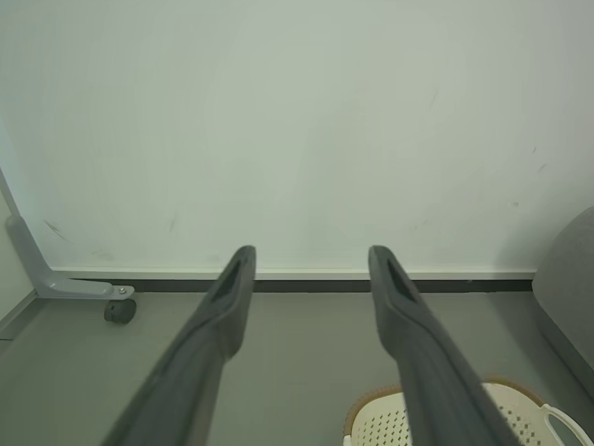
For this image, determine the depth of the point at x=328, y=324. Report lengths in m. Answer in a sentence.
From the viewpoint of this photo, the point at x=328, y=324 is 0.727 m away.
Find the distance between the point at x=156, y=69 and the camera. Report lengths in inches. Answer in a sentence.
Along the camera's viewing axis, the point at x=156, y=69 is 23.1 in out.
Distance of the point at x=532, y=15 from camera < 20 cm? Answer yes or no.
No.
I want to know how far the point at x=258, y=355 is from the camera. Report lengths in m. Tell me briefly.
The depth of the point at x=258, y=355 is 0.655 m.
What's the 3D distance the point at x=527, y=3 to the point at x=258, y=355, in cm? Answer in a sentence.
In the real scene, the point at x=527, y=3 and the point at x=258, y=355 are separated by 79.3 cm, point to point.
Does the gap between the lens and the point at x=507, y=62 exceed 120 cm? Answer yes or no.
No.
